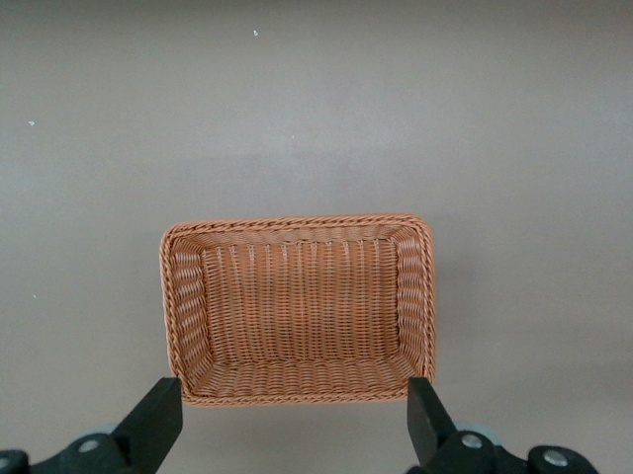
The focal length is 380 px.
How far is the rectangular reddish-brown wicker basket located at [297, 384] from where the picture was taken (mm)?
516 mm
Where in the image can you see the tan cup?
tan cup not found
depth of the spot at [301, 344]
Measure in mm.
551 mm
